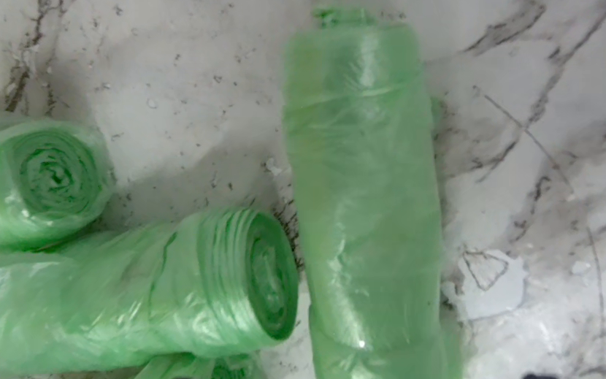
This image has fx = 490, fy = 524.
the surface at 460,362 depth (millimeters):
154
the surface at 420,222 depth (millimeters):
121
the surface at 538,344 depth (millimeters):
142
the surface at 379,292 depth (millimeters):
121
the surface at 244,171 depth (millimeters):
166
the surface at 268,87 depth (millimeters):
154
